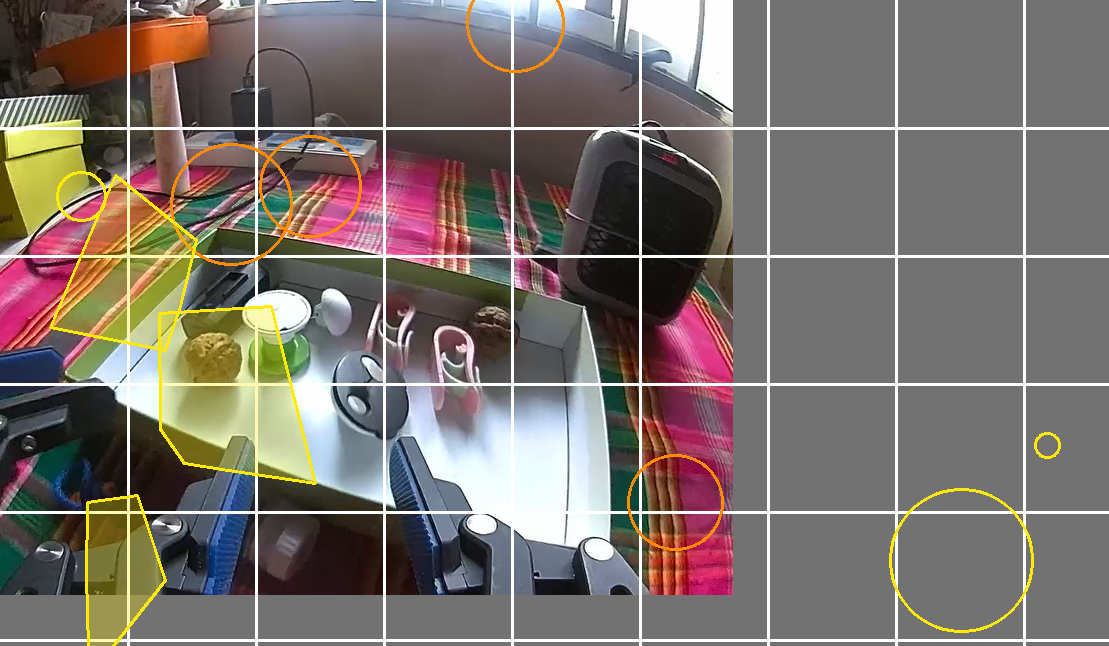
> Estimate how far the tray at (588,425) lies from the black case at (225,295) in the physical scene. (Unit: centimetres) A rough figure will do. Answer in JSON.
{"estimate_cm": 20}
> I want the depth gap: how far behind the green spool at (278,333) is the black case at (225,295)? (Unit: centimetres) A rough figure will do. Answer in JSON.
{"estimate_cm": 3}
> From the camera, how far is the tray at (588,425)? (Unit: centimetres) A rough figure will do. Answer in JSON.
{"estimate_cm": 16}
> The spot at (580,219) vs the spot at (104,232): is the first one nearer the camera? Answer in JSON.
{"estimate": true}
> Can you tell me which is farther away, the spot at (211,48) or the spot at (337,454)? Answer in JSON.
{"estimate": "spot at (211,48)"}
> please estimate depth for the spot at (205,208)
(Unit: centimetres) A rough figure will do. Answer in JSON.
{"estimate_cm": 36}
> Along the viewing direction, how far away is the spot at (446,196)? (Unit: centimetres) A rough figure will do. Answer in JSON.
{"estimate_cm": 42}
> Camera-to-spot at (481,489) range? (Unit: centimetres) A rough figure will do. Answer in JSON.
{"estimate_cm": 16}
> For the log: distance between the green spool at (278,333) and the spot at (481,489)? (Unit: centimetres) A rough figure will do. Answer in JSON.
{"estimate_cm": 12}
